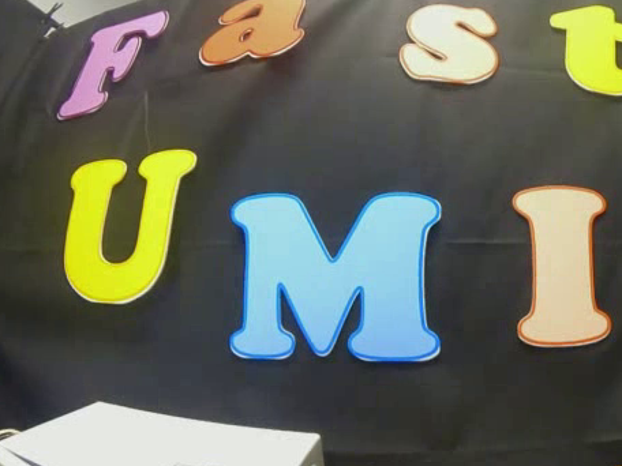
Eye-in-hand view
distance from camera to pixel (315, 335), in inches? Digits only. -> 26.3
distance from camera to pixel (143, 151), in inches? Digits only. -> 31.3
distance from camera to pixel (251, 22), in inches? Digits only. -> 32.3
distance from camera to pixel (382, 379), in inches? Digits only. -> 24.8
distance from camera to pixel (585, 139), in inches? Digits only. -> 25.3
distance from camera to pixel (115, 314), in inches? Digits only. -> 29.2
